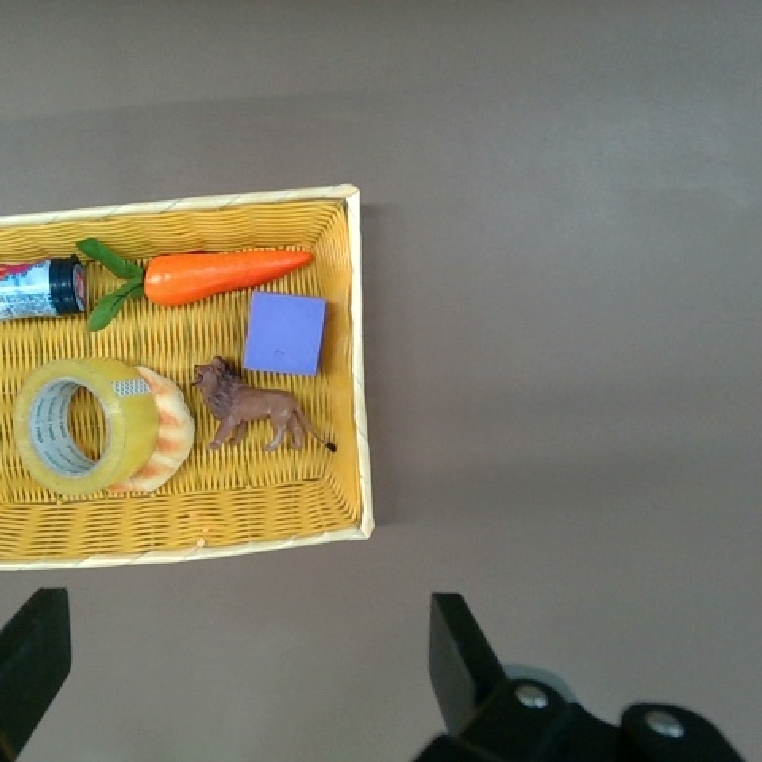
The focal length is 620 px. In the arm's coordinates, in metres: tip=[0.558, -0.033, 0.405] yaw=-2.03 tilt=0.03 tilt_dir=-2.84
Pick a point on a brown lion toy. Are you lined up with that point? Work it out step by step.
Brown lion toy: pixel (237, 404)
Where the gripper would land: (270, 392)
Offset right in the image ≈ -0.028 m
Offset up in the image ≈ -0.008 m
Image right, in the arm's axes = (cos(yaw), sin(yaw)) = (cos(-2.03), sin(-2.03)) = (-0.443, -0.896)
Image up, in the arm's axes = (-sin(yaw), cos(yaw)) = (0.896, -0.443)
Move = offset right × image right + offset up × image up = -0.028 × (-0.443, -0.896) + (-0.008) × (0.896, -0.443) = (0.005, 0.029) m
New position = tip + move = (0.558, -0.033) + (0.005, 0.029) = (0.563, -0.004) m
Distance to move = √(0.005² + 0.029²) = 0.029 m
Lined up (within 0.02 m)? 0.029 ≥ 0.02, so no
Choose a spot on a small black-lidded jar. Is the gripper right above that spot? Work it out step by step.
Small black-lidded jar: pixel (50, 286)
Where the gripper would land: (270, 392)
Offset right in the image ≈ -0.176 m
Offset up in the image ≈ 0.094 m
Image right, in the arm's axes = (cos(yaw), sin(yaw)) = (cos(-2.03), sin(-2.03)) = (-0.443, -0.896)
Image up, in the arm's axes = (-sin(yaw), cos(yaw)) = (0.896, -0.443)
Move = offset right × image right + offset up × image up = -0.176 × (-0.443, -0.896) + 0.094 × (0.896, -0.443) = (0.162, 0.116) m
New position = tip + move = (0.558, -0.033) + (0.162, 0.116) = (0.720, 0.083) m
Distance to move = √(0.162² + 0.116²) = 0.199 m
Lined up (within 0.02 m)? 0.199 ≥ 0.02, so no
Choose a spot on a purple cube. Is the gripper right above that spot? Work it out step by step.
Purple cube: pixel (286, 324)
Where the gripper would land: (270, 392)
Offset right in the image ≈ 0.015 m
Offset up in the image ≈ 0.061 m
Image right, in the arm's axes = (cos(yaw), sin(yaw)) = (cos(-2.03), sin(-2.03)) = (-0.443, -0.896)
Image up, in the arm's axes = (-sin(yaw), cos(yaw)) = (0.896, -0.443)
Move = offset right × image right + offset up × image up = 0.015 × (-0.443, -0.896) + 0.061 × (0.896, -0.443) = (0.048, -0.040) m
New position = tip + move = (0.558, -0.033) + (0.048, -0.040) = (0.606, -0.073) m
Distance to move = √(0.048² + (-0.040)²) = 0.062 m
Lined up (within 0.02 m)? 0.062 ≥ 0.02, so no
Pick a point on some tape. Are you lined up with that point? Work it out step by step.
Tape: pixel (54, 459)
Where the gripper would land: (270, 392)
Offset right in the image ≈ -0.181 m
Offset up in the image ≈ -0.051 m
Image right, in the arm's axes = (cos(yaw), sin(yaw)) = (cos(-2.03), sin(-2.03)) = (-0.443, -0.896)
Image up, in the arm's axes = (-sin(yaw), cos(yaw)) = (0.896, -0.443)
Move = offset right × image right + offset up × image up = -0.181 × (-0.443, -0.896) + (-0.051) × (0.896, -0.443) = (0.034, 0.185) m
New position = tip + move = (0.558, -0.033) + (0.034, 0.185) = (0.592, 0.152) m
Distance to move = √(0.034² + 0.185²) = 0.188 m
Lined up (within 0.02 m)? 0.188 ≥ 0.02, so no
